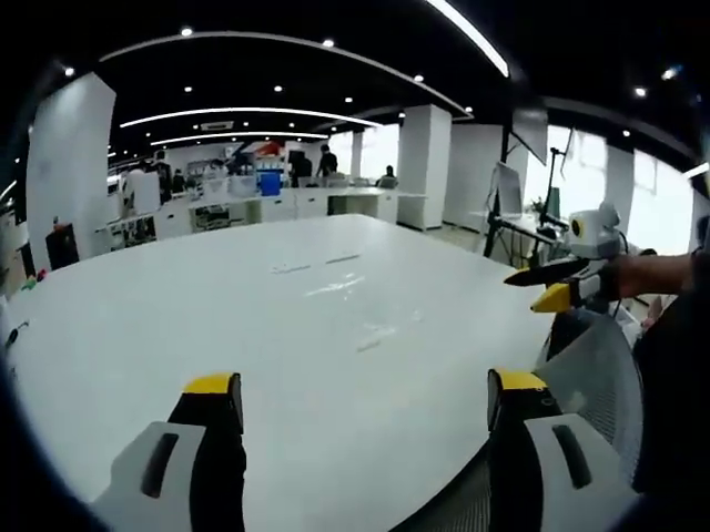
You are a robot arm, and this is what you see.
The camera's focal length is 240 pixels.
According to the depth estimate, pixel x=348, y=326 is 0.42 m from the camera.
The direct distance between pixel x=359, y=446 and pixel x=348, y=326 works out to 0.24 m.
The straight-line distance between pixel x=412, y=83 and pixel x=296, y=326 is 5.20 m.
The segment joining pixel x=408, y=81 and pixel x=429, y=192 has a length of 2.56 m.
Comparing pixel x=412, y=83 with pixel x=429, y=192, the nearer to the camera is pixel x=412, y=83.
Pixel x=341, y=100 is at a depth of 4.88 m.
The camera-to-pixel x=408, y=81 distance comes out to 3.54 m.
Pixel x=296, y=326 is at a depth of 0.41 m.
